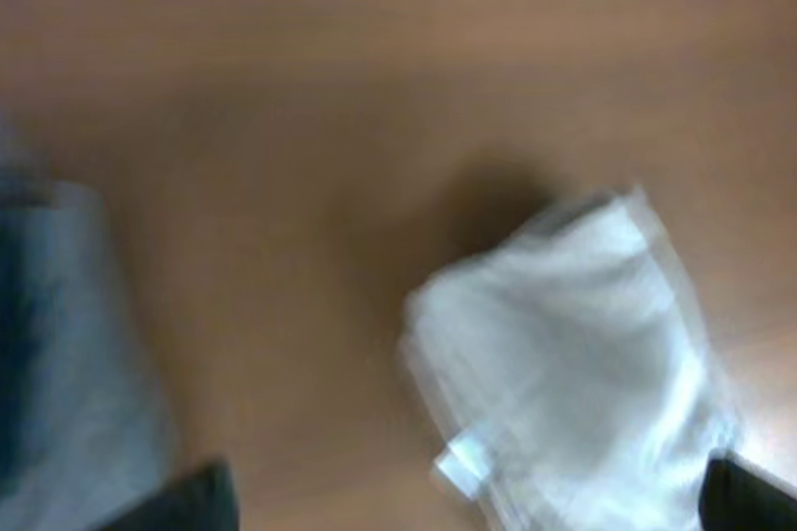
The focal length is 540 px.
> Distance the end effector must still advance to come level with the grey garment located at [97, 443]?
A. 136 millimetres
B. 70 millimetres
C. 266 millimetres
A
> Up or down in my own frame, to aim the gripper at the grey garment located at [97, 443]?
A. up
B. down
B
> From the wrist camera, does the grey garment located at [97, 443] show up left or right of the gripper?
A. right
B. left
B
